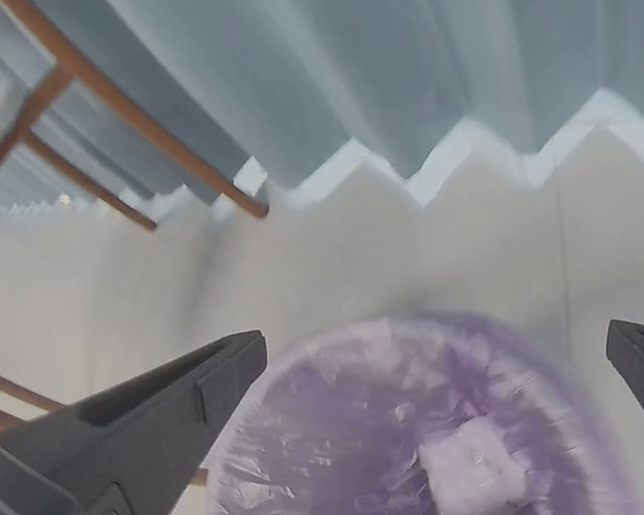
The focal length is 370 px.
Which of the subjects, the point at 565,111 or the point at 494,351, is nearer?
the point at 494,351

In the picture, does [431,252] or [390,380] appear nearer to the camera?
[390,380]

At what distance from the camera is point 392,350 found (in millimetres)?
202

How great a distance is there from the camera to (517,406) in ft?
0.516

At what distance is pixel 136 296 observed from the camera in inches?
31.49

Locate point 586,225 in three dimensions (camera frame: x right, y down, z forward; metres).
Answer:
(0.307, -0.024, 0.367)

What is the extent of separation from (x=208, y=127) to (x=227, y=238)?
0.663 feet

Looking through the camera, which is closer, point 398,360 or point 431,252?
point 398,360

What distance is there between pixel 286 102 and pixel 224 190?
0.589 feet

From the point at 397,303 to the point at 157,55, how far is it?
42.6 cm

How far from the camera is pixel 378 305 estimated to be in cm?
49.0

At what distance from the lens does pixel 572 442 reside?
0.137m

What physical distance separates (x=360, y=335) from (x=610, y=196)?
370 millimetres

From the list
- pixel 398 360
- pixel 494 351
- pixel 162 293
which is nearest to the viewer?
pixel 494 351

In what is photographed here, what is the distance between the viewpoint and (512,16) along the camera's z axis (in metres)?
0.241

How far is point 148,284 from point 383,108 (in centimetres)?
62.3

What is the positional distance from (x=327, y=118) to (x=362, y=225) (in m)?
0.176

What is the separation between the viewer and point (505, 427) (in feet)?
0.532

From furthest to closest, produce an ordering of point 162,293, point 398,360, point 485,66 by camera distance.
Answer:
point 162,293 → point 485,66 → point 398,360

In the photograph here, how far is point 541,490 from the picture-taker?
0.470 feet

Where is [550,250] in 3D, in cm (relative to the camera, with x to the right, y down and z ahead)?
(26.2, 0.3, 38.4)

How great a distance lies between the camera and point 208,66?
1.448 feet

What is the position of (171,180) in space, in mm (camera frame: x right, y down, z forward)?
(-317, -146, 777)
